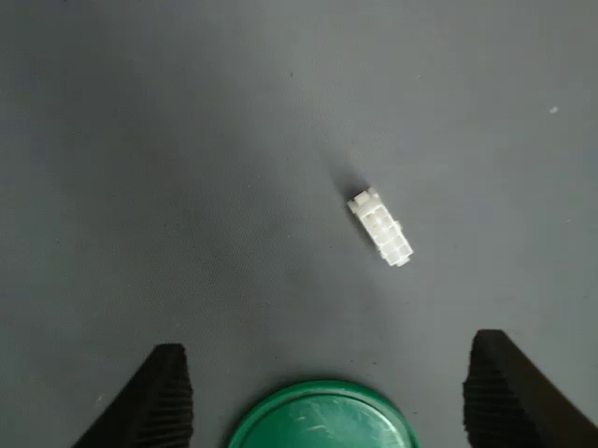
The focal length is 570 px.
depth from camera for the terminal at pixel (379, 228)
Report lengths in inches. Answer: 8 in or so.
Checking: how far is the spot at pixel (547, 115) from my camera right now, in inches? Answer: 8 in from the camera.
Based on this photo, what's the distance between the spot at pixel (249, 84) and the terminal at pixel (379, 228), in inches? Answer: ~3 in
What's the distance to the spot at pixel (171, 122) from the camera position, in inches? Answer: About 8 in from the camera.
Estimate, in the real 3D scene, the distance from the spot at pixel (41, 351) to the spot at pixel (171, 122). Report lengths in inches. Answer: About 4 in, straight-line.
Say how far the spot at pixel (547, 115) is from the spot at pixel (399, 161). Report lengths in inches. Answer: My estimate is 2 in.
Estimate depth: the spot at pixel (41, 351). Report lengths in inches. Answer: Looks like 9 in.
Camera distance of the spot at pixel (410, 23), in inches? Answer: Around 8 in.
